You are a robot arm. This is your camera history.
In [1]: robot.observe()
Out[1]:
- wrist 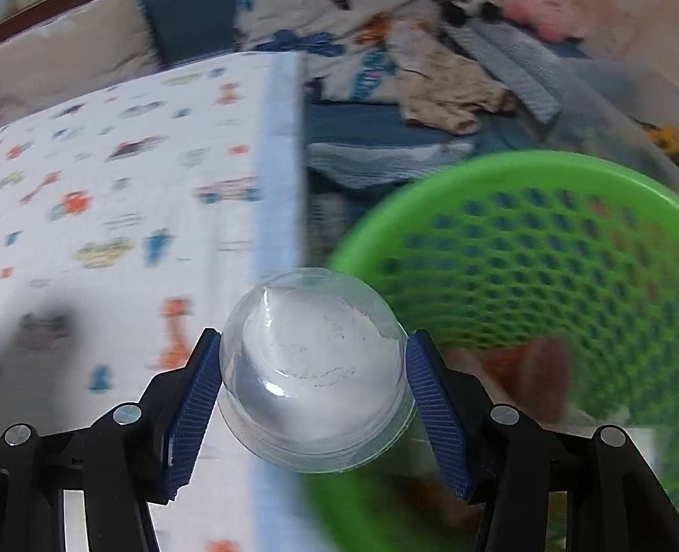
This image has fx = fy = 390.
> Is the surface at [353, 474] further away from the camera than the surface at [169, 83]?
nope
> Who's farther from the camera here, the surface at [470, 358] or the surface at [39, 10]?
surface at [39, 10]
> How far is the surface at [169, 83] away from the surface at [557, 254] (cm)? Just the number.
45.8
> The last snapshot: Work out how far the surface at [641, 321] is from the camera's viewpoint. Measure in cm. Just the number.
23.2
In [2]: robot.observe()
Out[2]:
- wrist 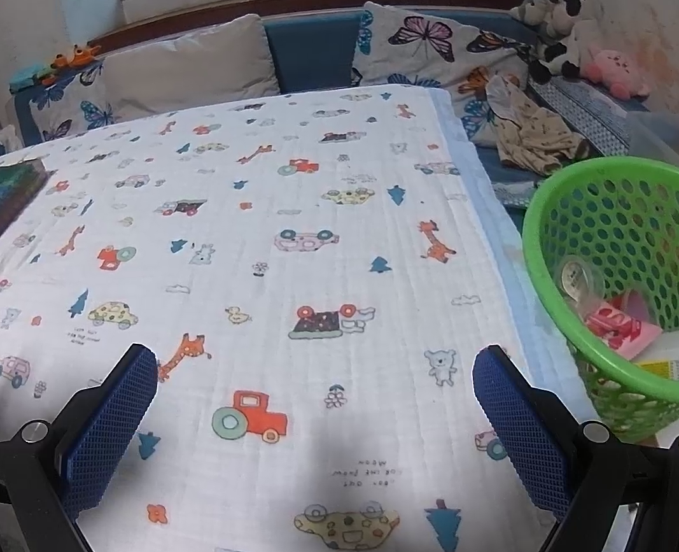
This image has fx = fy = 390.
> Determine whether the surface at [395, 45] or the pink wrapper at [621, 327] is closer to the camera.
pink wrapper at [621, 327]
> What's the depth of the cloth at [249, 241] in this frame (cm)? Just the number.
33.1
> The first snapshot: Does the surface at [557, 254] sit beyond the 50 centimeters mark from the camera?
nope
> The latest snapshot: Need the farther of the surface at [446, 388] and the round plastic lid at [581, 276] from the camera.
round plastic lid at [581, 276]
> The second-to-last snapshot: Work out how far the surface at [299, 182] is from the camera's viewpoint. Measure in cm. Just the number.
27.4
